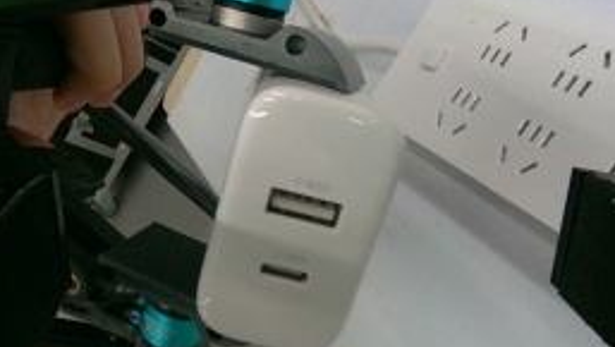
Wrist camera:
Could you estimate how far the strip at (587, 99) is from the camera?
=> Approximately 226 millimetres.
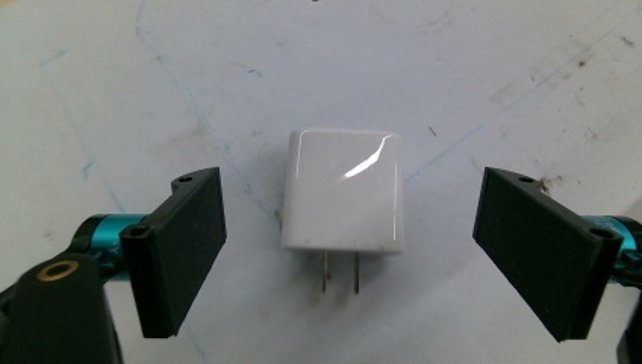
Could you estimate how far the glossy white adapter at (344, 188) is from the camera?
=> Approximately 128 millimetres.
